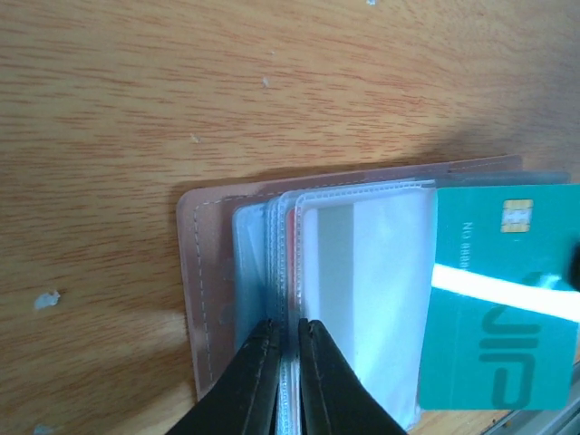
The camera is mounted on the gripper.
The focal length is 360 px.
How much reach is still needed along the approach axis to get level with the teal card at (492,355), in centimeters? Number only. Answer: 2.1
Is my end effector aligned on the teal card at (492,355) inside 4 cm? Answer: No.
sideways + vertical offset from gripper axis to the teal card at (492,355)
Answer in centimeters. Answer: 7.3 right, 2.8 down
